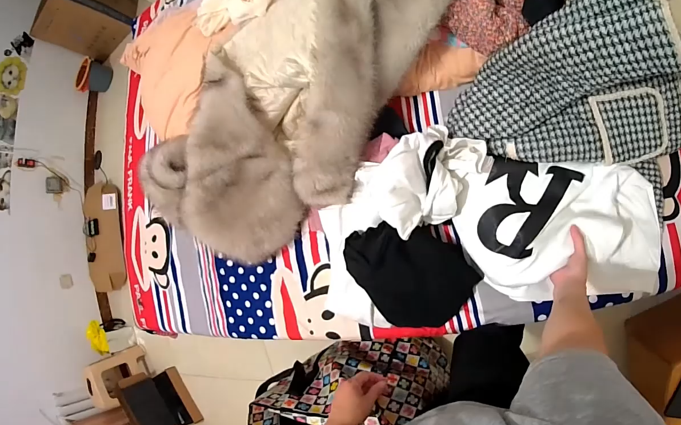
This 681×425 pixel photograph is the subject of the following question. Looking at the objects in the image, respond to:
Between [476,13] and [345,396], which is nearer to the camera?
[345,396]

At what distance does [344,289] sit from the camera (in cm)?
81.9

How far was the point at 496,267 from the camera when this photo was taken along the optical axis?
1.954 feet

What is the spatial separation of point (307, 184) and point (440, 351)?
0.729 meters

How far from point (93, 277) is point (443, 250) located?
2.647 meters

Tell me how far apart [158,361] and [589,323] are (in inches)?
89.71

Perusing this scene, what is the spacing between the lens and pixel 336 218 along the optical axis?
821 mm

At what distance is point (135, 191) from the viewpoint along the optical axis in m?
1.280

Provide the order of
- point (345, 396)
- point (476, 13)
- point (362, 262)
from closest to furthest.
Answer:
point (345, 396) → point (476, 13) → point (362, 262)

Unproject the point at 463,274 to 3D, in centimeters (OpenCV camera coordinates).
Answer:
(25.4, 13.4, 70.2)

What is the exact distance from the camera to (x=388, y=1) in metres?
0.588

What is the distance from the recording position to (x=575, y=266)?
1.611 feet

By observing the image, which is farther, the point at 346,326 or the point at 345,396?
the point at 346,326

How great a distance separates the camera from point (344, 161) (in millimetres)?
744

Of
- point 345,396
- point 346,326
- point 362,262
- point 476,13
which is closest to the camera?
point 345,396

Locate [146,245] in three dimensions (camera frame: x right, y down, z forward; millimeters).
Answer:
(-758, 135, 1216)

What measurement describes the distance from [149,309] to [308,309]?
2.569 ft

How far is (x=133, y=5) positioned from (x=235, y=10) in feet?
8.037

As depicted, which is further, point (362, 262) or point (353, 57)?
point (362, 262)

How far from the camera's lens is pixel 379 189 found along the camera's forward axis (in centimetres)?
65.4

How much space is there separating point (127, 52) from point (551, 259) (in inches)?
69.28

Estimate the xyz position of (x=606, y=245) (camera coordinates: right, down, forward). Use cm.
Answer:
(47.4, 6.8, 50.3)

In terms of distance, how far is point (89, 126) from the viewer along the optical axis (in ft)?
8.075
